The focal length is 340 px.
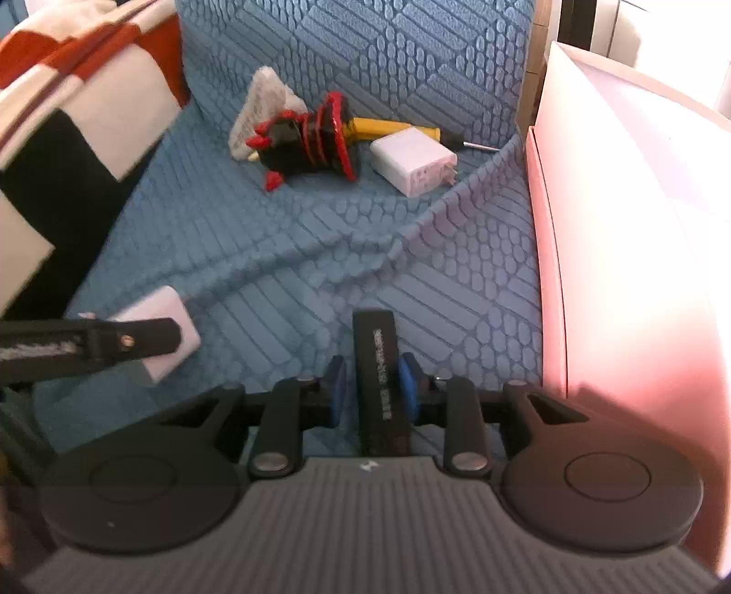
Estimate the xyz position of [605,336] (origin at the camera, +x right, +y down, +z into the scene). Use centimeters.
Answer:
(9.5, 1.9, 11.5)

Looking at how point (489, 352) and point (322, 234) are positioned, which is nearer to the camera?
point (489, 352)

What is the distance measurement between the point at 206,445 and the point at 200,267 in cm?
22.3

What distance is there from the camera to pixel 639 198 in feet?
0.308

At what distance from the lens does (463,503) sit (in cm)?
4.6

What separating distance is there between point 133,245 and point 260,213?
13.5cm

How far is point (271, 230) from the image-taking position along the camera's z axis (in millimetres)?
265

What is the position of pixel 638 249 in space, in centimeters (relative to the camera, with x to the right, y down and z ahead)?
(9.5, -1.5, 9.5)

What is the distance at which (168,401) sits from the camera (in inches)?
6.80

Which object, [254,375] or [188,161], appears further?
[188,161]

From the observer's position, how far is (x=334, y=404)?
0.295 ft

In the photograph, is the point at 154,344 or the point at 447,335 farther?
the point at 447,335

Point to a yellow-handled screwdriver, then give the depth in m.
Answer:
(393,129), 0.277 m

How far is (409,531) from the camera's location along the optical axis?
0.041 meters

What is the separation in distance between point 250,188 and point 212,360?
0.599 ft

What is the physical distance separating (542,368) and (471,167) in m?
0.189

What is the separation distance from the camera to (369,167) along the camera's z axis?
0.956 ft

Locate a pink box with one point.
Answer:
(631, 256)

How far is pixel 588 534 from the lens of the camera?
3.4cm
